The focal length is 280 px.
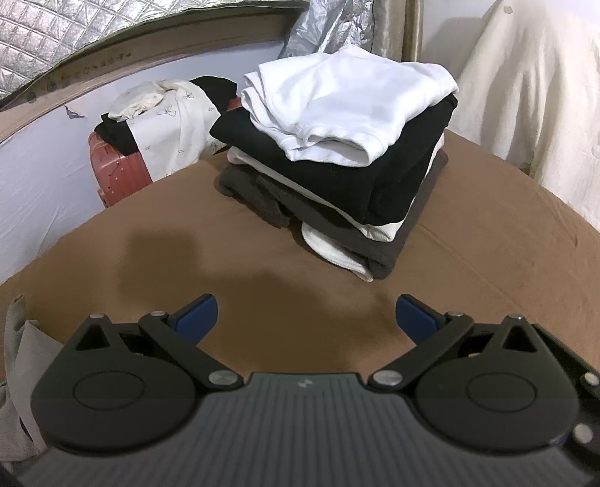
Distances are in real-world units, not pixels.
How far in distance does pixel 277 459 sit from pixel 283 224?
0.381 meters

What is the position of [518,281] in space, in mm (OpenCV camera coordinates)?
(346, 52, 349)

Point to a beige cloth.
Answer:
(18, 375)

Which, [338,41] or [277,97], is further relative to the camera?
[338,41]

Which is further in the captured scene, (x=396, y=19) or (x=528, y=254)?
(x=396, y=19)

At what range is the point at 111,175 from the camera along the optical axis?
45.7cm

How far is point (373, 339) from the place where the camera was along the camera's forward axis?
1.007 ft

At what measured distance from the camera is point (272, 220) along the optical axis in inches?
16.41

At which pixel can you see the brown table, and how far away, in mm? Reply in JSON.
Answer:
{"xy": [488, 243], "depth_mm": 399}

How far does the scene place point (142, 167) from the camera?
483 millimetres

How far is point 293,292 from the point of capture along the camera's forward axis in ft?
1.141

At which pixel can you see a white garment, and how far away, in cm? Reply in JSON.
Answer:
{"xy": [348, 101], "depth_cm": 31.2}

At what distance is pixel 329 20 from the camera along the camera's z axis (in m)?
0.766

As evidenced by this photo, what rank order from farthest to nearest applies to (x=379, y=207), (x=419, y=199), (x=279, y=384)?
(x=419, y=199) → (x=379, y=207) → (x=279, y=384)

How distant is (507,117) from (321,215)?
2.614 ft

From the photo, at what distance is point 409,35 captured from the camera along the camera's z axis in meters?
0.876

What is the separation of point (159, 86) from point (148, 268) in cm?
43.2

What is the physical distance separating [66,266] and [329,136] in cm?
47.0

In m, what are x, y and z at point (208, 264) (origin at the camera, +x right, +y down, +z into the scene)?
(-0.131, 0.021, 0.373)

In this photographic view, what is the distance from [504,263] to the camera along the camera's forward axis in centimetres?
37.2

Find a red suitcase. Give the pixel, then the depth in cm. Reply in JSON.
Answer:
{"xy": [116, 168], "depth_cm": 45.5}
